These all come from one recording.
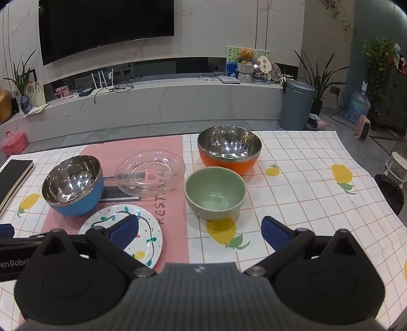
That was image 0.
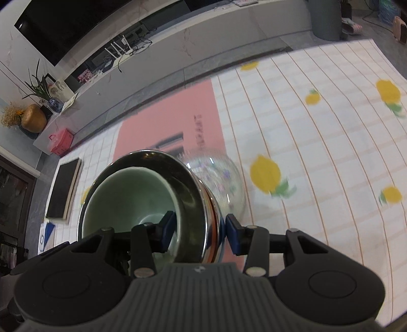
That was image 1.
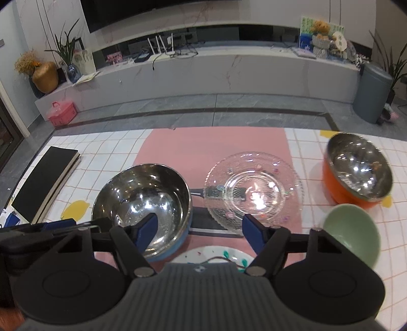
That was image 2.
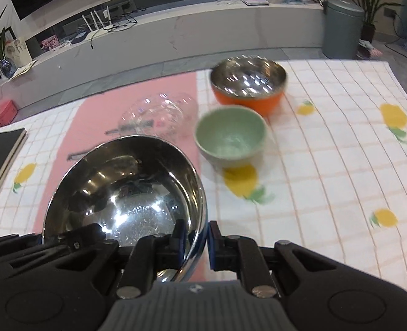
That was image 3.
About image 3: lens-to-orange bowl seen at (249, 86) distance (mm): 381
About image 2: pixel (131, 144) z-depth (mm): 397
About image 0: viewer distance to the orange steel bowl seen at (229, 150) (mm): 402
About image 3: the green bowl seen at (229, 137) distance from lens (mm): 347
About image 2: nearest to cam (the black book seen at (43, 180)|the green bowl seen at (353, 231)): green bowl
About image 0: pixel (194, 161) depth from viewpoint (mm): 435
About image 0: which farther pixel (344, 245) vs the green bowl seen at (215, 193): green bowl seen at (215, 193)
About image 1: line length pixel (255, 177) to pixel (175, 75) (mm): 1331
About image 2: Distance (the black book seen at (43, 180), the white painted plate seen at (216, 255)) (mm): 411
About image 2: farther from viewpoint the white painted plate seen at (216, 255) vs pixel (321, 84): pixel (321, 84)
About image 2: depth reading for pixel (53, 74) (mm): 1363
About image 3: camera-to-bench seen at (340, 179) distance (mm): 293
